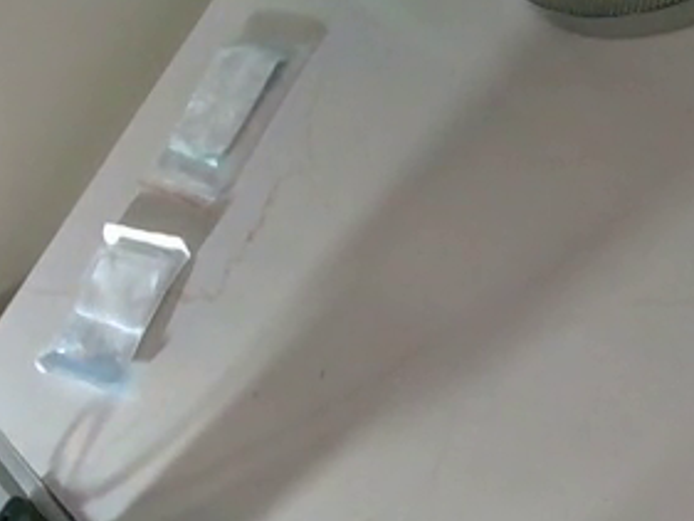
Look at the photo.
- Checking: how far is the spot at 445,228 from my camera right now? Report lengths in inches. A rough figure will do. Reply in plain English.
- The spot at 445,228 sits 20 in from the camera.
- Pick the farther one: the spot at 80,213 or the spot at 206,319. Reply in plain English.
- Of the spot at 80,213 and the spot at 206,319, the camera is farther from the spot at 80,213.
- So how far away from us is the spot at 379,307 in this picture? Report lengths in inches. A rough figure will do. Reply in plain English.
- From the viewpoint of this photo, the spot at 379,307 is 20 in away.
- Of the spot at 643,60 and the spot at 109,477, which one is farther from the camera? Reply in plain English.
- Of the two, the spot at 109,477 and the spot at 643,60, the farther is the spot at 109,477.
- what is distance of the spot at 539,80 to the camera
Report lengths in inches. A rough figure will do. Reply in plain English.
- In this image, the depth of the spot at 539,80 is roughly 20 in.
